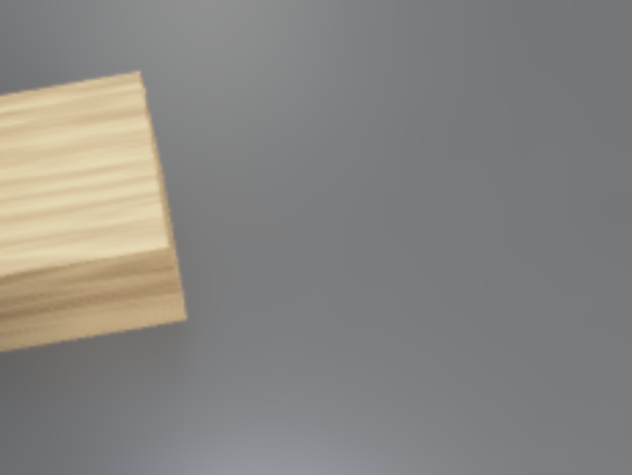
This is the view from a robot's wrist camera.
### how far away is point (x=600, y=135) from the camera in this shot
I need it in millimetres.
281 mm

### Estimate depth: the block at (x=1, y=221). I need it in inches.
8.3 in

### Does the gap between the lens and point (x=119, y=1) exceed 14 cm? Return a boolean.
True

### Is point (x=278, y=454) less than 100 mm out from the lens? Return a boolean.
False

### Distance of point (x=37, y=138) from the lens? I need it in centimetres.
21.7 cm

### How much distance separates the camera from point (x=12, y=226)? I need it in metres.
0.211 m

